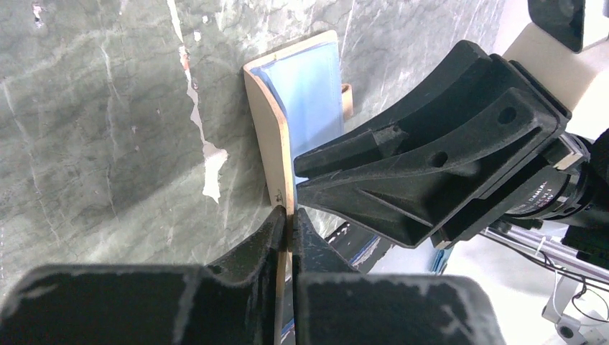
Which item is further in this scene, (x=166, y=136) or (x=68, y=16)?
(x=166, y=136)

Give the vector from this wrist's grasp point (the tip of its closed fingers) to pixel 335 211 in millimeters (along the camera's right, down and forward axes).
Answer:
(25, 4, 31)

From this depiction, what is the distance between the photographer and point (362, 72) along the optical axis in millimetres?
260

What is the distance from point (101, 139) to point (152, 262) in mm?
73

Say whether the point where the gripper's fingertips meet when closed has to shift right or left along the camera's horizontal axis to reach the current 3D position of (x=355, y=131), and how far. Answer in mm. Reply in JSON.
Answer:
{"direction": "right", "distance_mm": 37}

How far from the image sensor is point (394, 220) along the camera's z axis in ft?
0.611

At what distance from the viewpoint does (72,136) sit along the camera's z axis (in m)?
0.121

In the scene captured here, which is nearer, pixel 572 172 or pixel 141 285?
pixel 141 285

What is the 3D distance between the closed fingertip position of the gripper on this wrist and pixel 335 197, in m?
0.033

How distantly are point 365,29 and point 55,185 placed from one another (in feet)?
0.739

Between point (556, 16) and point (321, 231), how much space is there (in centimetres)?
22.4

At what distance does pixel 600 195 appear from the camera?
6.84 inches

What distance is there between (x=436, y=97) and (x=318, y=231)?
0.168m

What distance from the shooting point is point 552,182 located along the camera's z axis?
0.162 metres

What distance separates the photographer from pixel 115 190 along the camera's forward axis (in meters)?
0.140

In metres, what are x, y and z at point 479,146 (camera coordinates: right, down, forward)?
(0.076, -0.012, 0.134)

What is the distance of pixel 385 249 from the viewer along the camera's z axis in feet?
1.442

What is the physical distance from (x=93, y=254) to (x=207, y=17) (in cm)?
12.2

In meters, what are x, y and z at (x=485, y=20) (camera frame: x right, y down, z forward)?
(0.278, -0.235, 0.468)

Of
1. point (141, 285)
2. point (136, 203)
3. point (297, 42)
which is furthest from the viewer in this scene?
point (297, 42)

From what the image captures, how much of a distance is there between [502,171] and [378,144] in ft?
0.212

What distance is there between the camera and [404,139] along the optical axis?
18.1 centimetres

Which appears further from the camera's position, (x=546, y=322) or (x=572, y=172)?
(x=546, y=322)

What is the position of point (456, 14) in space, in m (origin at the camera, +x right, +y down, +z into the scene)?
(0.187, -0.195, 0.375)

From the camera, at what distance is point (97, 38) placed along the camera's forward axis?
0.383 ft

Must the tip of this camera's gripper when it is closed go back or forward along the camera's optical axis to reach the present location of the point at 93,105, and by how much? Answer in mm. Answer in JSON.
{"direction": "back", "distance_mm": 27}

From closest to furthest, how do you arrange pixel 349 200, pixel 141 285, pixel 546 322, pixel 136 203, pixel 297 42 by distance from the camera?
pixel 141 285 → pixel 136 203 → pixel 349 200 → pixel 297 42 → pixel 546 322
